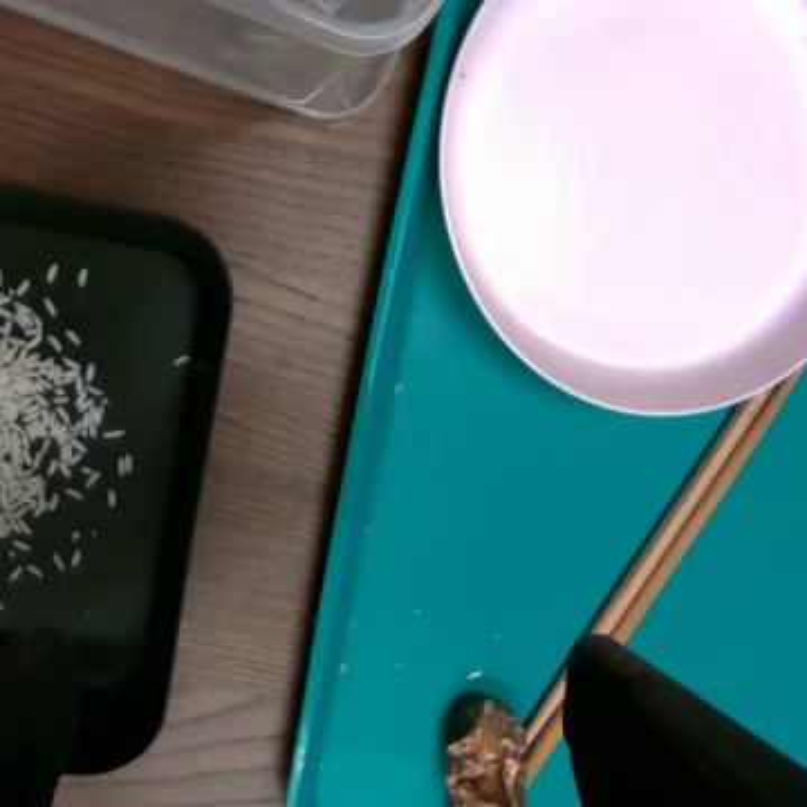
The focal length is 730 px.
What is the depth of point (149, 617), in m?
0.28
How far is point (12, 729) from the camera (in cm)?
7.6
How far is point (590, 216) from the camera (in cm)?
27.8
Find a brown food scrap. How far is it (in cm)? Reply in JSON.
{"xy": [485, 754], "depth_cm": 29.3}
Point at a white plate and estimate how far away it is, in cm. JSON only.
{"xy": [678, 131], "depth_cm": 27.8}
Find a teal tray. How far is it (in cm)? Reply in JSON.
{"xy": [509, 483], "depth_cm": 29.3}
